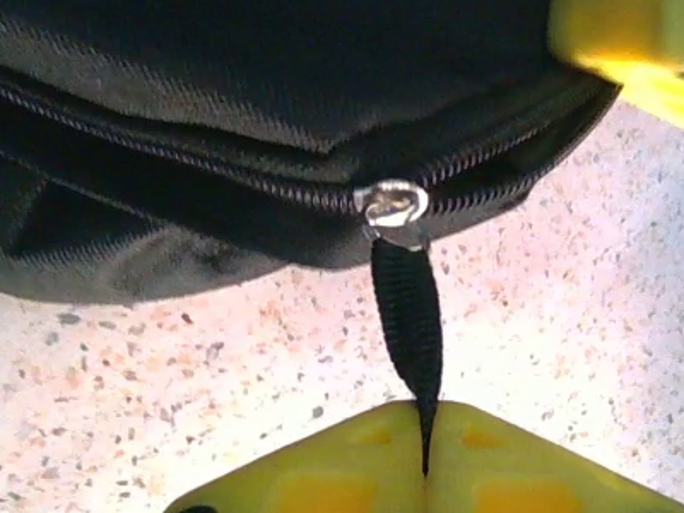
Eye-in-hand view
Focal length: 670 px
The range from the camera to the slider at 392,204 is 11.6 cm.
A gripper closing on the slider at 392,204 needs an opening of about 1.2 cm.
